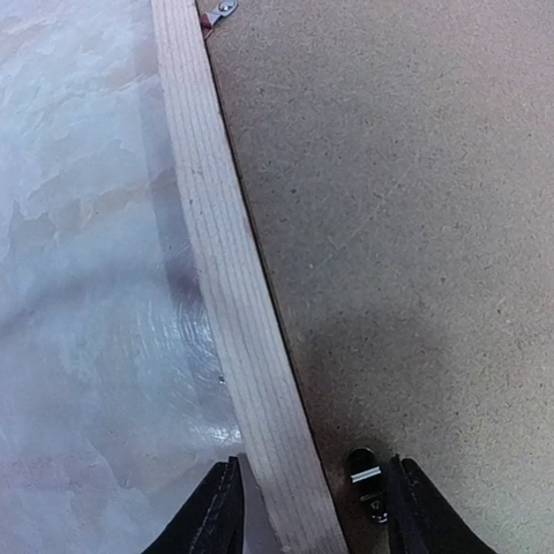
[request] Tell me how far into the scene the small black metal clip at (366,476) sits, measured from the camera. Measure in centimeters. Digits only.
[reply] 10
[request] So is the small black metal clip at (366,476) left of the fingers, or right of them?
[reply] right
